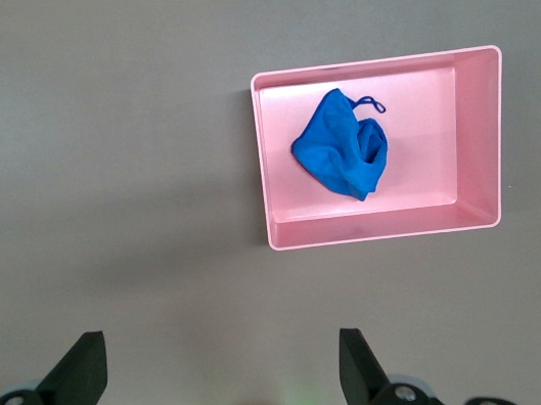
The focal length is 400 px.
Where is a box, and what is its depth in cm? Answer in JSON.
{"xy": [441, 181], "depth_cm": 63.1}
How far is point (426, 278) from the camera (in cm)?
66.1
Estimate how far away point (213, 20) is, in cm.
59.0
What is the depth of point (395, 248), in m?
0.652
